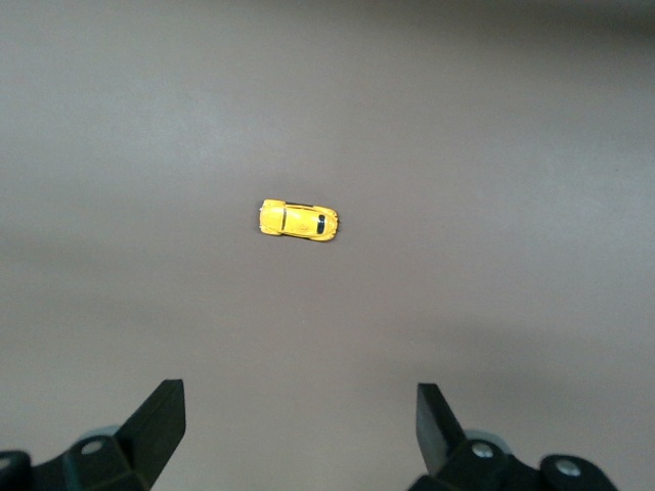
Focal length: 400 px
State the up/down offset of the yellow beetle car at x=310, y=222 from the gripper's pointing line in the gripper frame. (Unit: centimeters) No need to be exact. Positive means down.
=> -5
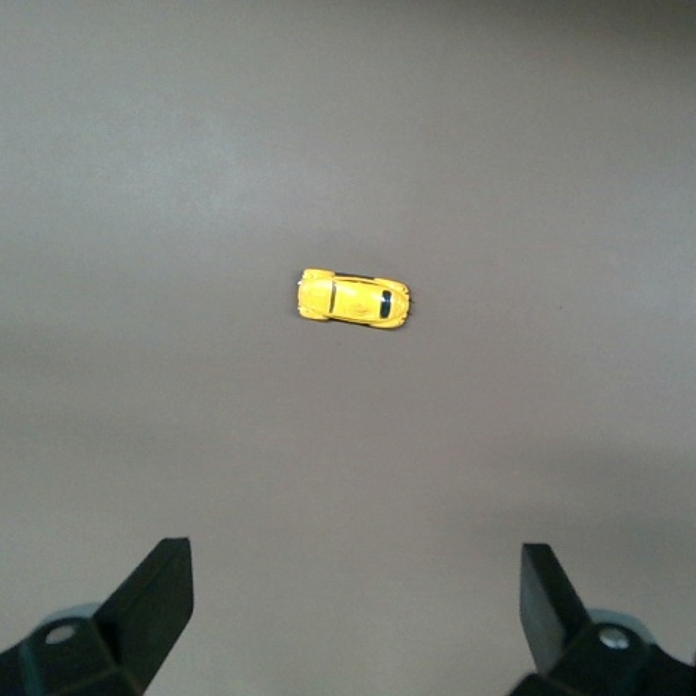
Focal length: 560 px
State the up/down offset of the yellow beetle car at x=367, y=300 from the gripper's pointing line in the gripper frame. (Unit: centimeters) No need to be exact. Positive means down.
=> -6
